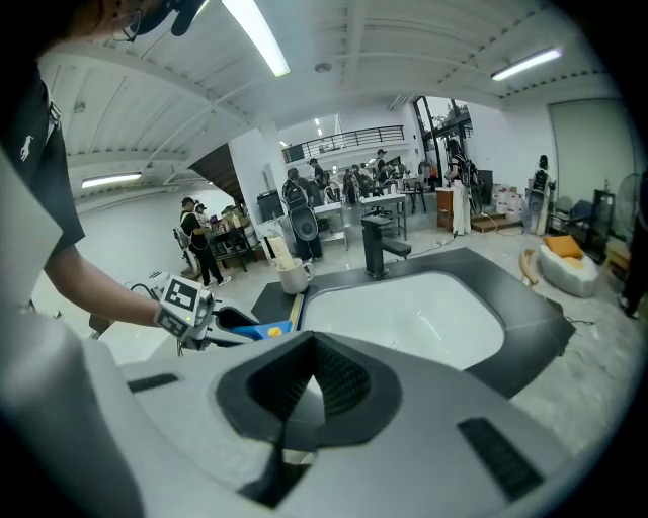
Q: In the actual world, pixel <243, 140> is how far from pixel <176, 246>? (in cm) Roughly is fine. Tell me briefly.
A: The real-world distance between pixel <243, 140> and pixel <176, 246> is approximately 318 centimetres.
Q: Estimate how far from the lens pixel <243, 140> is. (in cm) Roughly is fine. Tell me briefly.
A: The estimated depth of pixel <243, 140> from the camera is 268 centimetres.
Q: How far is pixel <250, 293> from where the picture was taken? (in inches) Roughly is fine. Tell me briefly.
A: In this image, the depth of pixel <250, 293> is roughly 81 inches.
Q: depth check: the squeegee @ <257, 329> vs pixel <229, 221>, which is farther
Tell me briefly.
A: Comparing pixel <229, 221> and the squeegee @ <257, 329>, the more distant object is pixel <229, 221>.
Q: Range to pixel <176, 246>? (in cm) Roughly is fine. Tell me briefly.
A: Pixel <176, 246> is at a depth of 323 centimetres.
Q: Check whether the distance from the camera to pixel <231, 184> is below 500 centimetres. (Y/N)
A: Y
